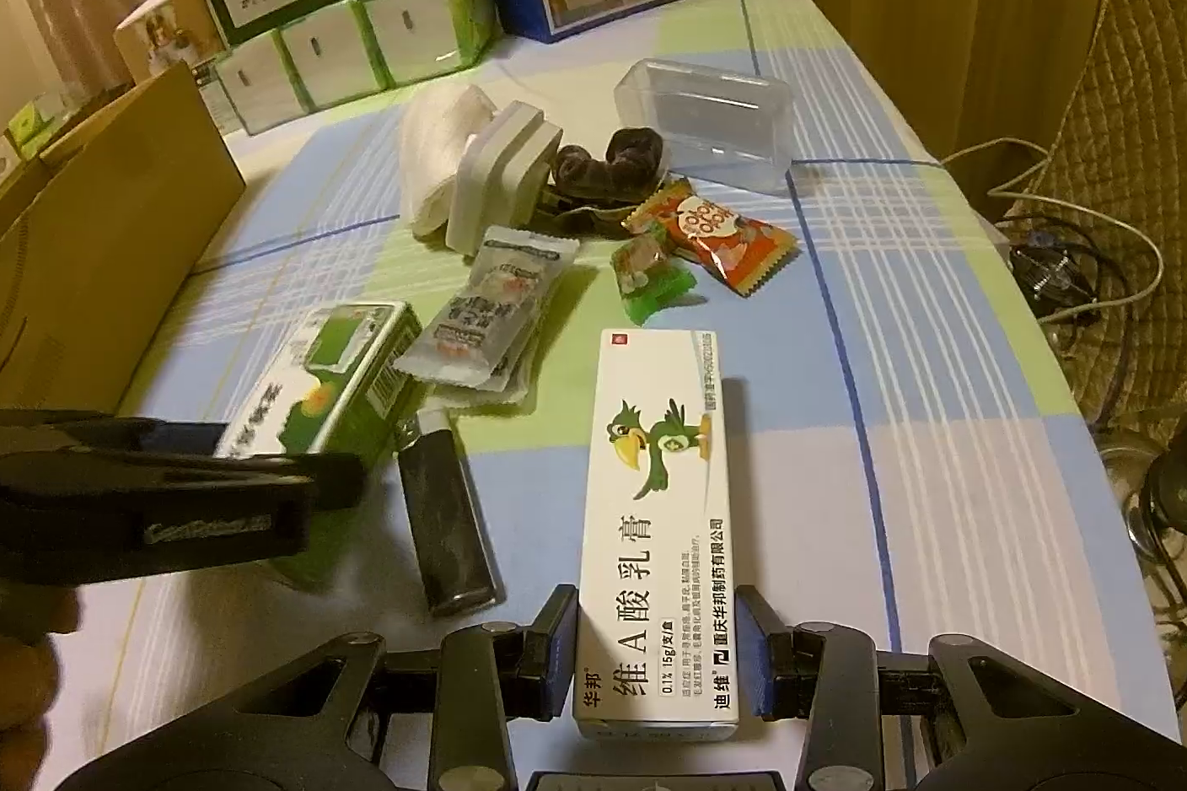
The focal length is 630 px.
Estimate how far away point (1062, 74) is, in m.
0.640
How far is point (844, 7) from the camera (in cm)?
59.6
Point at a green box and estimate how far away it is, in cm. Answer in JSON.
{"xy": [330, 392], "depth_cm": 21.0}
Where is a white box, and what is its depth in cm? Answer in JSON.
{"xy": [654, 628], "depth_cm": 13.5}
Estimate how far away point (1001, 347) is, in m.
0.227
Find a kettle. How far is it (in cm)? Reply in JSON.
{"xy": [1178, 544], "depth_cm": 29.9}
